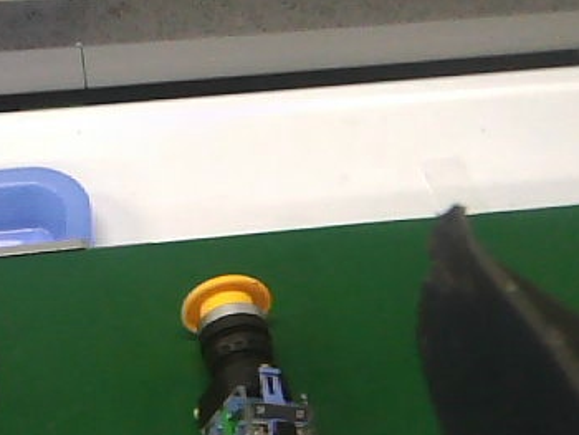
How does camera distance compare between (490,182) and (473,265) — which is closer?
(473,265)

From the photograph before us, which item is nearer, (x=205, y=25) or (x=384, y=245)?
(x=384, y=245)

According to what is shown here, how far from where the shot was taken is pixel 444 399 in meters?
0.111

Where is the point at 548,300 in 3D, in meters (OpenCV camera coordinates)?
(0.028, 0.009, 0.094)

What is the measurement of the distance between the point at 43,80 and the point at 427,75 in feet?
0.881

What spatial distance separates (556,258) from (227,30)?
24.0 centimetres

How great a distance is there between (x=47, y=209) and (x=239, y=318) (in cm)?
17.7

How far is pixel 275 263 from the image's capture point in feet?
1.280

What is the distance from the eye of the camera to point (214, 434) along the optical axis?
1.019ft

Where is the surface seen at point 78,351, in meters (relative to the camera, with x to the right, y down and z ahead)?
(-0.091, 0.058, 0.354)

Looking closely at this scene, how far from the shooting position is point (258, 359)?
0.325 m

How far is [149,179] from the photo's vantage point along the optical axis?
50.3cm

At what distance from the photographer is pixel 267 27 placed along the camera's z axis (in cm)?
51.7

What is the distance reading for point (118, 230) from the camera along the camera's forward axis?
1.556ft

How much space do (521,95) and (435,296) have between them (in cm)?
49.7

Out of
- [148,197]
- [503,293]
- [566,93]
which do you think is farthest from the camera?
[566,93]

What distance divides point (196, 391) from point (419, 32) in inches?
12.03

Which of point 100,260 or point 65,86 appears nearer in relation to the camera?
point 100,260

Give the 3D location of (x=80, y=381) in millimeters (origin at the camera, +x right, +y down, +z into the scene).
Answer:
(-88, 69, 345)

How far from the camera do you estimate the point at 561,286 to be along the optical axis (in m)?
0.394

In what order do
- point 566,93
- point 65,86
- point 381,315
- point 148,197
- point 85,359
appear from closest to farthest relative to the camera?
point 85,359 < point 381,315 < point 148,197 < point 65,86 < point 566,93

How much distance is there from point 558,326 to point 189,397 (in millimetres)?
274

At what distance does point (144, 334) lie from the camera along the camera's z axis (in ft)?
1.186
